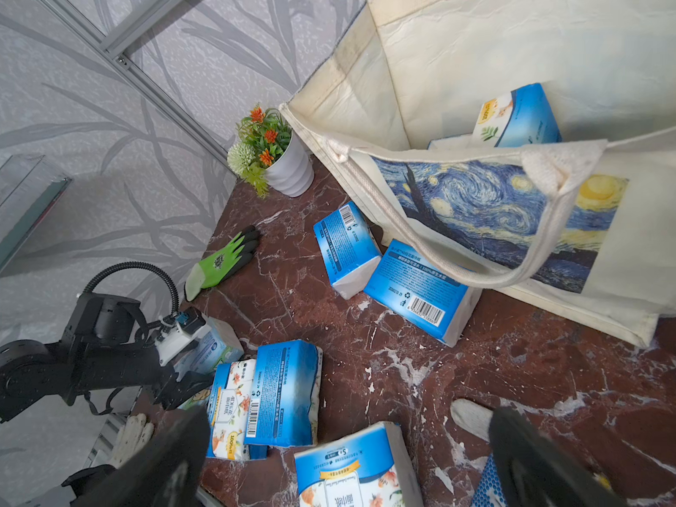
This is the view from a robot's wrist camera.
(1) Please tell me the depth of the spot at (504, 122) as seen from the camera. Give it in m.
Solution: That's 0.311 m.
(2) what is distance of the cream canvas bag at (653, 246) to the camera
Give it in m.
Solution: 0.203 m or so.
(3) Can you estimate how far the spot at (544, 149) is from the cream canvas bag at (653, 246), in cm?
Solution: About 14.2 cm.
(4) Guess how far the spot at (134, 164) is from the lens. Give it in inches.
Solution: I'd estimate 29.7 in.
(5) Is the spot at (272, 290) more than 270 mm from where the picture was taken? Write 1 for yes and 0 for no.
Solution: 1
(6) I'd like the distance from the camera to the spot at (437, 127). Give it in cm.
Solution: That's 42.3 cm.
